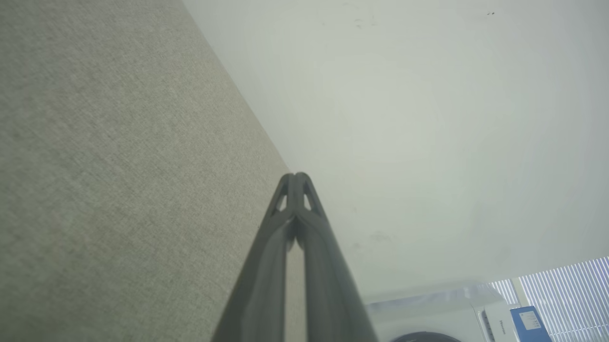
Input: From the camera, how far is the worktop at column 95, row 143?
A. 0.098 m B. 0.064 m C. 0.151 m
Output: C
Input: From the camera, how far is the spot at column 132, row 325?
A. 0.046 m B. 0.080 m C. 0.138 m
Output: C
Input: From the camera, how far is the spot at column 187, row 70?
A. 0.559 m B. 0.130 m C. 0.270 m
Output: C
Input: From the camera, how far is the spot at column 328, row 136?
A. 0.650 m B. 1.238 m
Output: A
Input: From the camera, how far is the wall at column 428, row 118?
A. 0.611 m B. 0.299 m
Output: A
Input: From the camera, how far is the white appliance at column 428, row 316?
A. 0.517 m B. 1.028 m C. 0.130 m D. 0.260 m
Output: B
